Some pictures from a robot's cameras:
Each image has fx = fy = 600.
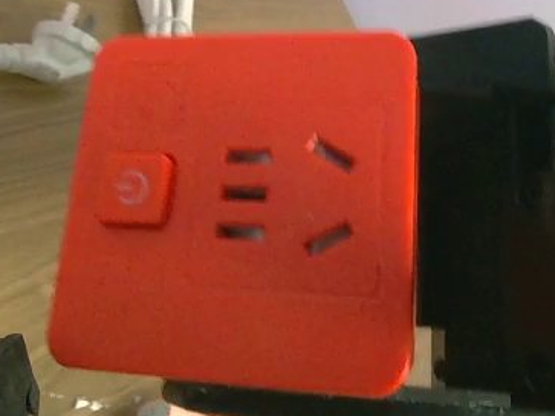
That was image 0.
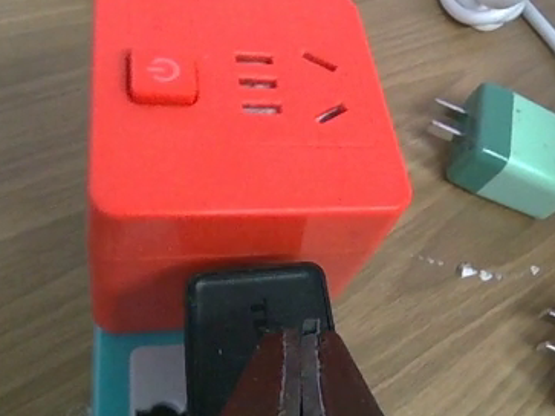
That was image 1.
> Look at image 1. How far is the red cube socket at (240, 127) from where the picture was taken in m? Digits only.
0.11
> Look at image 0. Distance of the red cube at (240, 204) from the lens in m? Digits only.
0.09
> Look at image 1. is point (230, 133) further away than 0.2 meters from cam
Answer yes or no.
no
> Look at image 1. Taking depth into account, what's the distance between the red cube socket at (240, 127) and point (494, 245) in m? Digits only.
0.15
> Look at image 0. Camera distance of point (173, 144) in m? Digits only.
0.10
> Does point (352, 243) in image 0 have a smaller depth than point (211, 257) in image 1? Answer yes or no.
yes
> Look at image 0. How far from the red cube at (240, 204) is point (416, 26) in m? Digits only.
0.67
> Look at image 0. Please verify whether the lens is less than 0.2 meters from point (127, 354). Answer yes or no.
yes
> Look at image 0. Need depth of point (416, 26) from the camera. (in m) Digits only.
0.70
